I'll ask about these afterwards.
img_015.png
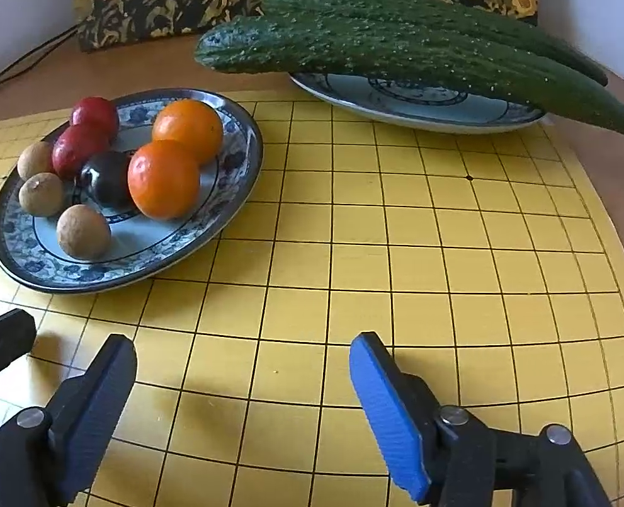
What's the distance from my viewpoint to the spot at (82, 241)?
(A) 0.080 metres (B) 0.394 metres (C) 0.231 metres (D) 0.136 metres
D
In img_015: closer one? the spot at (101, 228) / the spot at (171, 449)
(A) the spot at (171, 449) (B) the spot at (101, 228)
A
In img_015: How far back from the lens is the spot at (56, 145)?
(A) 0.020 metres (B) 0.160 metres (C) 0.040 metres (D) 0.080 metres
B
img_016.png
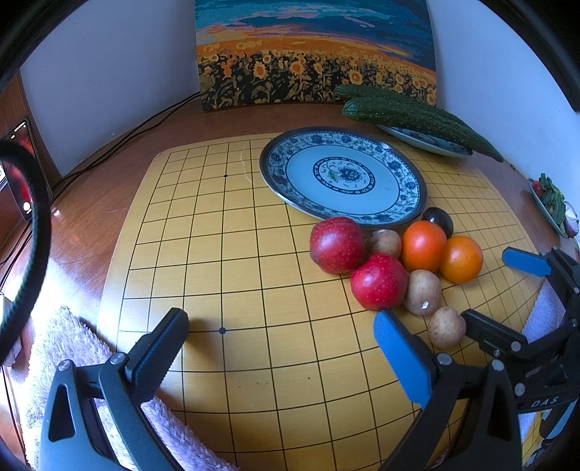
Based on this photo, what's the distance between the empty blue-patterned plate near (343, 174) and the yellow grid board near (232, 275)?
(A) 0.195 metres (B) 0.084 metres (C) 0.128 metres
C
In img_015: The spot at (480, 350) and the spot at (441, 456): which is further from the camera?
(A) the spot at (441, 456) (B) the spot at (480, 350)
B
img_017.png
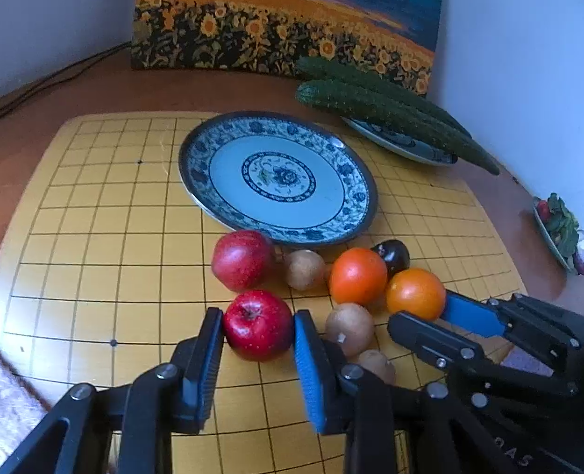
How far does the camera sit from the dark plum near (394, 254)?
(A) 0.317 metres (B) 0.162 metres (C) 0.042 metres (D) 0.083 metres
B
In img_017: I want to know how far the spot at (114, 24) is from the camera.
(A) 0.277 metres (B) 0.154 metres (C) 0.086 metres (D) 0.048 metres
A
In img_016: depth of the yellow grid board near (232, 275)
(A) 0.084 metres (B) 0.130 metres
B
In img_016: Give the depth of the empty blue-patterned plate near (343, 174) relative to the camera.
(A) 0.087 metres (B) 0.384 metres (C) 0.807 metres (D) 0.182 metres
D
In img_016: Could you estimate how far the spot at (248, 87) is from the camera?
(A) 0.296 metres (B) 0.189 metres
A
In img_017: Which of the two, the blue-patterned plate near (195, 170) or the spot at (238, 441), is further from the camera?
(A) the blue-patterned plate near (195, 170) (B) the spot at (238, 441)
A
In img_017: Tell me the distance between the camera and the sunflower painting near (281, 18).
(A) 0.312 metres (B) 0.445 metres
A
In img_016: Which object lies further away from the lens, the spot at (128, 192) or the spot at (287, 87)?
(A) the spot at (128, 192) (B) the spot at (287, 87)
B
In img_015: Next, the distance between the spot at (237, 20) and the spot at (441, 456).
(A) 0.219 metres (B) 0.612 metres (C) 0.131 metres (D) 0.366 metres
A
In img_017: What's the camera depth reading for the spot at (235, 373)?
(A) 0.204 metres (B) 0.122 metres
B
